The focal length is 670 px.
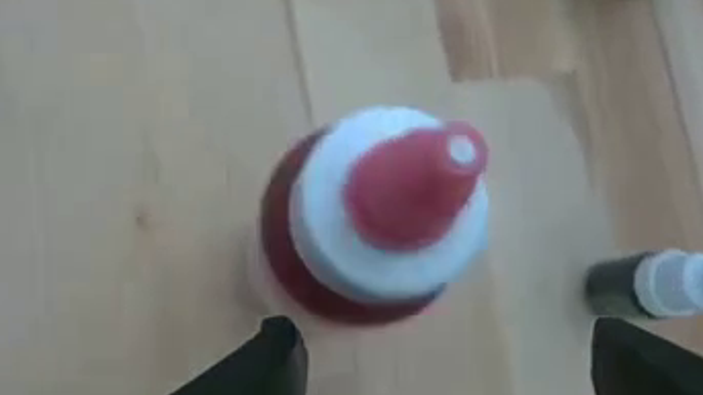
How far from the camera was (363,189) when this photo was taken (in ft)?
0.278

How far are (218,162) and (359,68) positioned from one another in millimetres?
50

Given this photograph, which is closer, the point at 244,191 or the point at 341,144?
the point at 341,144

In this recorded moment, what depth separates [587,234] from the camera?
202 mm

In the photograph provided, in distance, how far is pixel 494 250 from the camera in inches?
7.69

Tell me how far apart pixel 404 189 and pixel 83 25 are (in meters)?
0.141

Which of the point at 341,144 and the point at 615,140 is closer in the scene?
the point at 341,144

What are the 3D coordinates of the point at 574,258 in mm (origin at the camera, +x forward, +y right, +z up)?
(200, 69, -19)

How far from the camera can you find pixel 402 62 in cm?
20.1

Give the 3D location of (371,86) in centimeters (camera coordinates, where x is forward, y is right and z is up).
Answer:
(19.8, 0.6, 3.3)

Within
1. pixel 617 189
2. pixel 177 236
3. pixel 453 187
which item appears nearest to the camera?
pixel 453 187

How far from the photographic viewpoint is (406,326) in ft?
0.609

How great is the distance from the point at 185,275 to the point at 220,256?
0.010 m

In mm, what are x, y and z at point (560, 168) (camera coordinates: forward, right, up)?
(205, 66, 9)

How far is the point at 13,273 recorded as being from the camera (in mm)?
171

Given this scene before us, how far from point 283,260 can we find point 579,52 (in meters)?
0.151

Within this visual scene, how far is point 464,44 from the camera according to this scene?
207mm

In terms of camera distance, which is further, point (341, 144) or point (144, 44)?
point (144, 44)

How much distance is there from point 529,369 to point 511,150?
0.218 ft

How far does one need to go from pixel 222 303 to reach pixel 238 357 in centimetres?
9.1

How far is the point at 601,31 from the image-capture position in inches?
8.54

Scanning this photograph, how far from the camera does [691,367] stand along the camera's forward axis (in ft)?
0.268

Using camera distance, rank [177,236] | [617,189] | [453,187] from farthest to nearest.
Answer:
[617,189]
[177,236]
[453,187]
